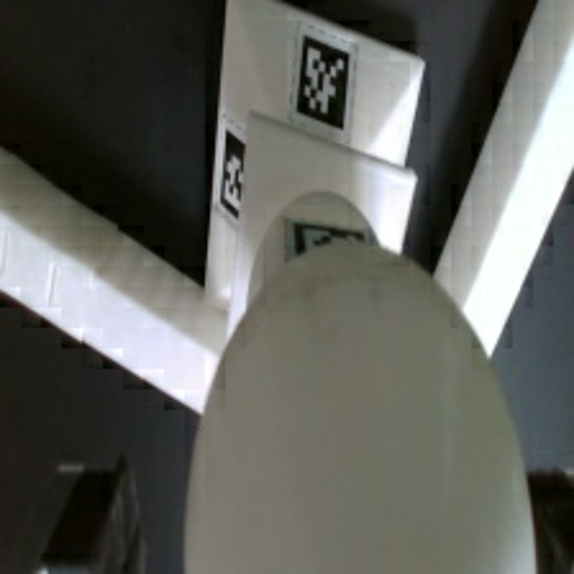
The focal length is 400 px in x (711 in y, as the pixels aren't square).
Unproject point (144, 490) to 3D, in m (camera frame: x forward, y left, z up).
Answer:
(0.241, 0.087, -0.070)

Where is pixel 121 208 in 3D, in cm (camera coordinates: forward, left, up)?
(19.9, 8.3, 2.0)

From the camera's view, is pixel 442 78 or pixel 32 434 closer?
pixel 442 78

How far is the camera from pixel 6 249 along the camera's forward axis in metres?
0.170

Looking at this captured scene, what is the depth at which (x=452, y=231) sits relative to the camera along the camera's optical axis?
204 mm

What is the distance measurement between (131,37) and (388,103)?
0.114 meters

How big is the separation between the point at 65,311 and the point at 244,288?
9.0cm

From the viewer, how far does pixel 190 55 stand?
7.16 inches

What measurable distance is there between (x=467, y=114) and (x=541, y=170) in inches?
1.46

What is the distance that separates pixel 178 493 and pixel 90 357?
67mm

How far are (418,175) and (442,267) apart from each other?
30mm

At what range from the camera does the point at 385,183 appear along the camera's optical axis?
133 mm

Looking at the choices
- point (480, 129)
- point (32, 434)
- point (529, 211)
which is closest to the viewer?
point (529, 211)

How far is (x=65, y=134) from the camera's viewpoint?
0.620ft

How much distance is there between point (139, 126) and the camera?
18.9 centimetres

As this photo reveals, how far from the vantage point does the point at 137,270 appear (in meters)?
0.189

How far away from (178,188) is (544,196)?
0.535 ft

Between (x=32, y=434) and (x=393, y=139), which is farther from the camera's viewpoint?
(x=32, y=434)

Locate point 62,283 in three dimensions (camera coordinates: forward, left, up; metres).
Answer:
(0.174, 0.098, 0.000)

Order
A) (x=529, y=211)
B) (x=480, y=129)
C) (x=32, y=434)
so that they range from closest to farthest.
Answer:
(x=529, y=211), (x=480, y=129), (x=32, y=434)

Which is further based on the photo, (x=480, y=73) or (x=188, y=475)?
(x=188, y=475)

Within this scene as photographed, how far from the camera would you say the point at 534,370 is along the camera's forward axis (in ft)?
0.749

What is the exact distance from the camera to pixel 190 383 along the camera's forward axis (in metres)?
0.188
